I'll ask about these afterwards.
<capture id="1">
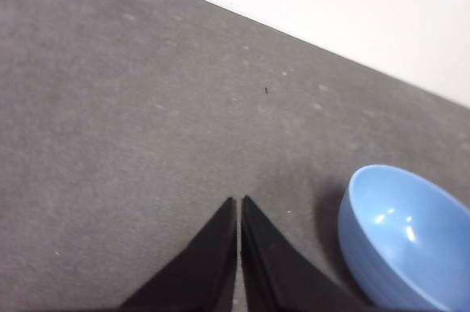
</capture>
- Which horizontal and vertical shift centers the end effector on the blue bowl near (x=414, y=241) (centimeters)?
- right by 14.9 centimeters, down by 13.7 centimeters
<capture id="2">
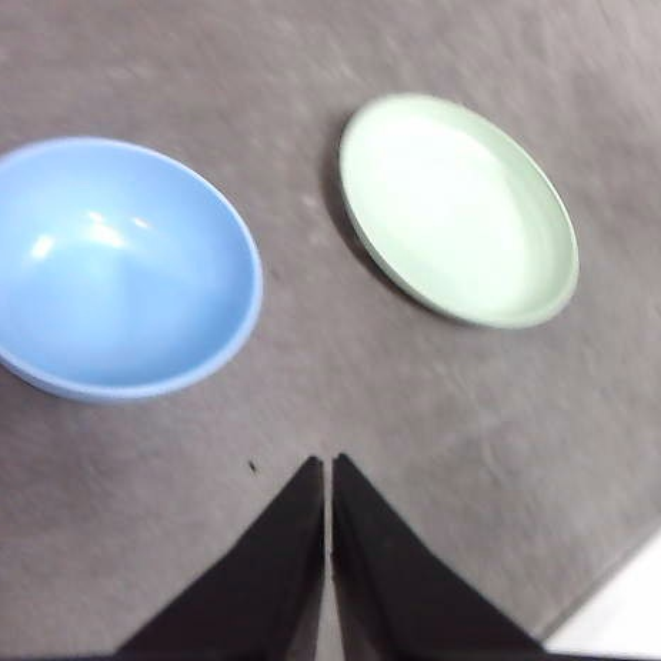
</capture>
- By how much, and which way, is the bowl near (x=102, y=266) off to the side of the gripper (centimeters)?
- left by 12.0 centimeters
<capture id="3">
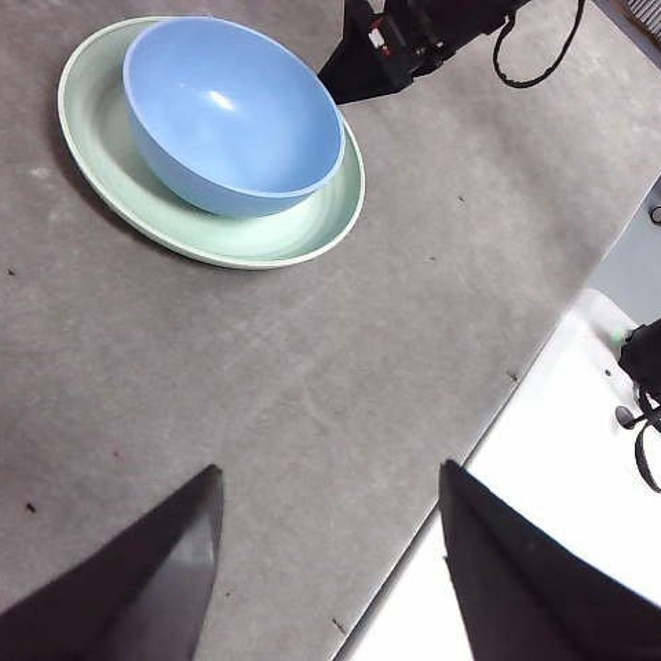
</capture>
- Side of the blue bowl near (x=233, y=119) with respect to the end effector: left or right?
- left
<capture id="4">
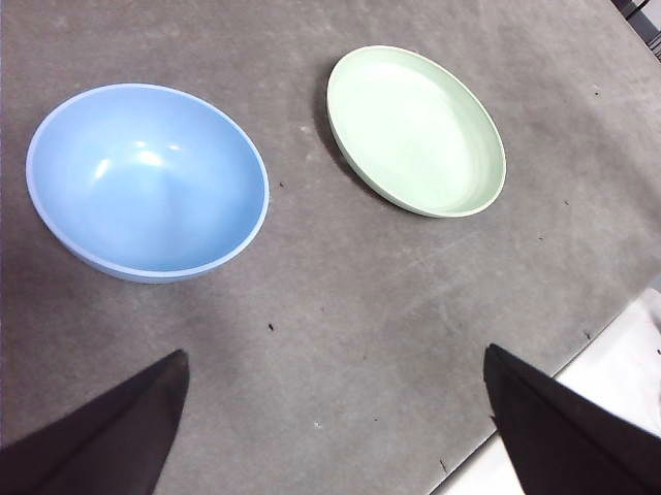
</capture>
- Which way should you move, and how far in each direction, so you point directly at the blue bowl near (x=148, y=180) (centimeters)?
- left by 13.3 centimeters, up by 0.0 centimeters
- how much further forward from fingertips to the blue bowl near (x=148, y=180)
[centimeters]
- 21.8 centimeters
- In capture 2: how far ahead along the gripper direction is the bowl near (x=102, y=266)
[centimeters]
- 22.3 centimeters
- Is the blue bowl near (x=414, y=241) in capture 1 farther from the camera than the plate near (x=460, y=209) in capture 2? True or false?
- false
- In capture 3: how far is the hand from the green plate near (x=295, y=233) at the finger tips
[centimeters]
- 31.4 centimeters
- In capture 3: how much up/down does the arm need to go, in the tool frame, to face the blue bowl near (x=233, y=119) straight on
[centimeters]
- up by 5.7 centimeters
